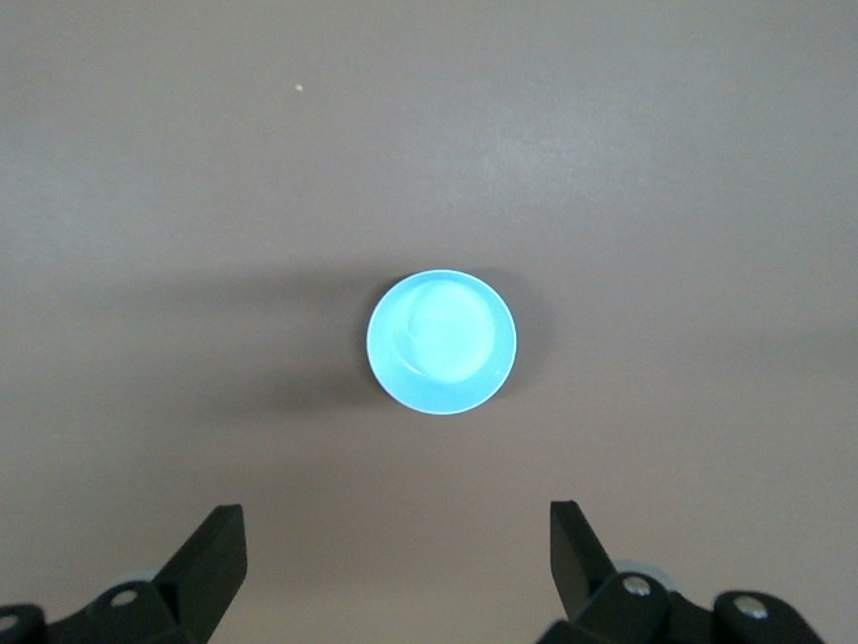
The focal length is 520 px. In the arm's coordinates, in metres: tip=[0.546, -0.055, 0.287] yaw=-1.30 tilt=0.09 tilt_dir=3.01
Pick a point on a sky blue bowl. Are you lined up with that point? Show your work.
Sky blue bowl: pixel (443, 329)
Going straight down, the gripper lands at: (428, 325)
Gap right in the image ≈ 0.013 m
Gap up in the image ≈ -0.003 m
Image right, in the arm's axes = (cos(yaw), sin(yaw)) = (cos(-1.30), sin(-1.30)) = (0.267, -0.964)
Image up, in the arm's axes = (-sin(yaw), cos(yaw)) = (0.964, 0.267)
Move = gap right × image right + gap up × image up = 0.013 × (0.267, -0.964) + (-0.003) × (0.964, 0.267) = (0.001, -0.013) m
Target = tip + move = (0.546, -0.055) + (0.001, -0.013) = (0.547, -0.068) m
Length of the move = √(0.001² + (-0.013)²) = 0.013 m
Lined up (within 0.02 m)? 0.013 < 0.02, so yes
